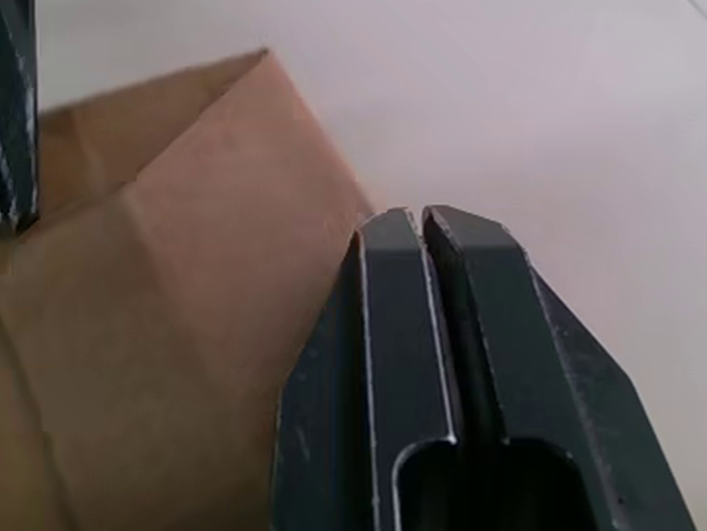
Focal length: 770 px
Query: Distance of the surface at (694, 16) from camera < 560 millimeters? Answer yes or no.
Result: Yes.
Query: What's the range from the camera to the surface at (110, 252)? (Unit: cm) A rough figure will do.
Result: 10 centimeters.
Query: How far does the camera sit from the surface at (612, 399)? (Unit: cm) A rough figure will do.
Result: 7 centimeters.
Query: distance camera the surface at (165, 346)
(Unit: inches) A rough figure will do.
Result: 4 inches.
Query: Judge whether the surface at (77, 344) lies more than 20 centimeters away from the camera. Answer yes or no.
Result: No.
